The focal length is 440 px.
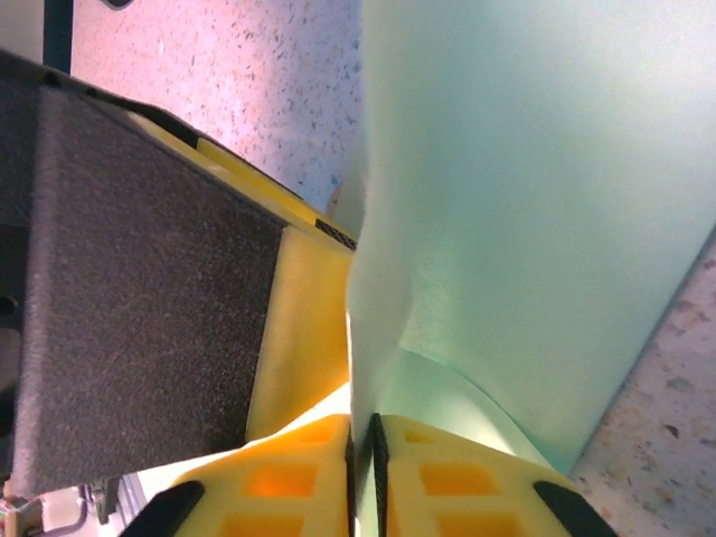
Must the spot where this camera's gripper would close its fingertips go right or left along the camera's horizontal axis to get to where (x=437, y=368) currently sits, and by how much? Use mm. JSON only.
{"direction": "right", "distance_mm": 18}

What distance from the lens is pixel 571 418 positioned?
0.289 feet

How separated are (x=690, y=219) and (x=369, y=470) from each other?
0.07 metres

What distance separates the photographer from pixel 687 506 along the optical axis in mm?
74

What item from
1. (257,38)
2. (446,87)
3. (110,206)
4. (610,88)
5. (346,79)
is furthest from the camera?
(257,38)

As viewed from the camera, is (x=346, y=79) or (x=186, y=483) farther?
(x=346, y=79)

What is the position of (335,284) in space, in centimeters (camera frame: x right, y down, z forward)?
(-0.4, 0.2, 7.4)

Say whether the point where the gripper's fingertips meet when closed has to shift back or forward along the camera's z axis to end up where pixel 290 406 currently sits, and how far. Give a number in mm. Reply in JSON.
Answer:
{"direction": "back", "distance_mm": 19}

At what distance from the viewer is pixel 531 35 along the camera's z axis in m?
0.09

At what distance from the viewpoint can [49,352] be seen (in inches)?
2.39

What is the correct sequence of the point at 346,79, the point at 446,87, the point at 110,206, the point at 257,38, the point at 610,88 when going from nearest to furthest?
the point at 110,206 → the point at 610,88 → the point at 446,87 → the point at 346,79 → the point at 257,38

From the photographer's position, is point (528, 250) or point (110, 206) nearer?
point (110, 206)

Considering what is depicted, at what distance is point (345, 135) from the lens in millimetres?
140

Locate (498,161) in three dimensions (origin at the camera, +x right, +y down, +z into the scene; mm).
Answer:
(31, -25, 98)

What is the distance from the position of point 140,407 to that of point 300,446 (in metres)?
0.03

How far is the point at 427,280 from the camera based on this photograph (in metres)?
0.11

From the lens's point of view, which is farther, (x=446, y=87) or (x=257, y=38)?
(x=257, y=38)

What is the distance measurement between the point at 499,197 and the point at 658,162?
3.1 cm

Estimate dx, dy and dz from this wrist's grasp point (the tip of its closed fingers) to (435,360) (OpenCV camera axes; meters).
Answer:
(0.018, -0.012, 0.018)

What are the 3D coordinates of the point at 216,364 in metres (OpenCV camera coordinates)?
(-0.022, 0.014, 0.067)

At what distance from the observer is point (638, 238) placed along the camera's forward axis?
0.258 feet

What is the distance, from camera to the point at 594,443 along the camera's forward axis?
0.279 ft

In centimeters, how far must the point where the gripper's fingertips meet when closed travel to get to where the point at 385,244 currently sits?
5.2

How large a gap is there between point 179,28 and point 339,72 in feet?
0.53

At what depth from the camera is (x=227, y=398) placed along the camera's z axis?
0.07 meters

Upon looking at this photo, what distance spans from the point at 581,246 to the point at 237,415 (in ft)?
0.23

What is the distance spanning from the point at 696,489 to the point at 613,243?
0.144 feet
